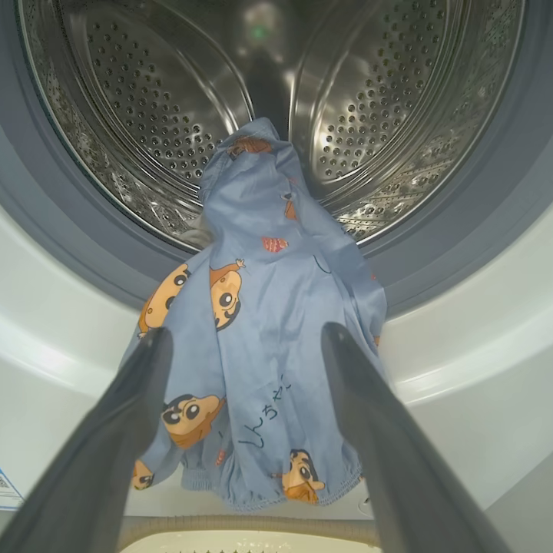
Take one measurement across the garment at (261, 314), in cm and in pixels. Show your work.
Physical span ≈ 27.4 cm
Edges: (228, 503), (292, 147)
Span in the image = √((292 − 228)² + (503 − 147)²) = 362 px
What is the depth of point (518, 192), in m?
0.196
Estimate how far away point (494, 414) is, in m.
0.283
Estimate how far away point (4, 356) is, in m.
0.236
